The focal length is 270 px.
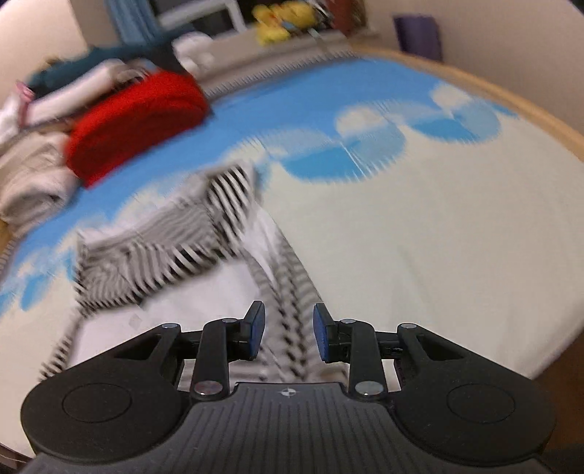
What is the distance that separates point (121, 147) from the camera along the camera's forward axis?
0.797 meters

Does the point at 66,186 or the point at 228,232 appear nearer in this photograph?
the point at 228,232

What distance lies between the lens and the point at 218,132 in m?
0.768

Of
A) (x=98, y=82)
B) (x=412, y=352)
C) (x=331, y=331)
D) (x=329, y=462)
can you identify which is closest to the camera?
(x=329, y=462)

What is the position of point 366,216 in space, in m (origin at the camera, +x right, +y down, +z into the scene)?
(0.109, -0.041, 0.377)

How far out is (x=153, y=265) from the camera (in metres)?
0.368

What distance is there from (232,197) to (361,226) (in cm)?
21.6

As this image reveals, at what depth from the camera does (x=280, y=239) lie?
37.2 cm

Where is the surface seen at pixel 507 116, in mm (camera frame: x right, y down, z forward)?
(542, -320, 460)

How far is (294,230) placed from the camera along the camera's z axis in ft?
1.301

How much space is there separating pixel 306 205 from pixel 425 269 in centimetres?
21.0

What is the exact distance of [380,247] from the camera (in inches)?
13.14

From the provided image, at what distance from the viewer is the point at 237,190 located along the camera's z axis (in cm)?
45.8

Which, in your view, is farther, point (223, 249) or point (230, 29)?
point (230, 29)

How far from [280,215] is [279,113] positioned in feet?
1.517

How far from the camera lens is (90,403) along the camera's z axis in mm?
41

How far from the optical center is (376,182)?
419 mm

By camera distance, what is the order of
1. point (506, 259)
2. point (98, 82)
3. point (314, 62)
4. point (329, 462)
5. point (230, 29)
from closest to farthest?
point (329, 462)
point (506, 259)
point (98, 82)
point (314, 62)
point (230, 29)

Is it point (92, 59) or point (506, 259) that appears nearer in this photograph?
point (506, 259)

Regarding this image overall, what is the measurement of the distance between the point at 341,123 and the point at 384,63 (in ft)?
1.931

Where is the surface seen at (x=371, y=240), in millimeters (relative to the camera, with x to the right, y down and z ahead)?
(107, -6, 345)

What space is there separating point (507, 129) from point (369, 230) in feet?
1.512

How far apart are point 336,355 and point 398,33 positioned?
1.425 metres
